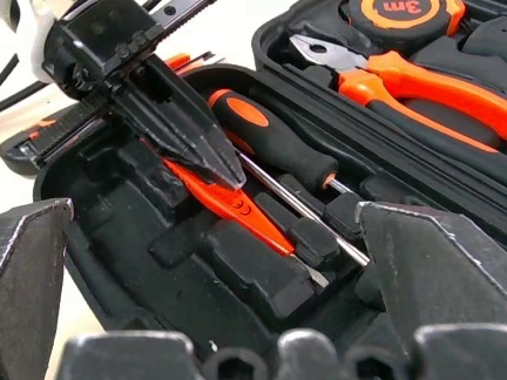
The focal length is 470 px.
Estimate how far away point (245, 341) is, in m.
0.187
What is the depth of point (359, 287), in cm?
18.5
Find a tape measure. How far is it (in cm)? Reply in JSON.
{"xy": [403, 14], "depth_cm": 27.2}
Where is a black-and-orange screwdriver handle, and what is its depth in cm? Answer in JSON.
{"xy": [363, 86], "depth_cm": 23.6}
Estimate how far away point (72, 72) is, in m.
0.211
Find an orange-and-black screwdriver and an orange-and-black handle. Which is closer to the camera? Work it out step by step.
Orange-and-black screwdriver: pixel (228, 203), depth ~ 21.3 cm
Orange-and-black handle: pixel (258, 131), depth ~ 23.5 cm
Compare the depths: 21.3 < 23.5
Answer: orange-and-black screwdriver
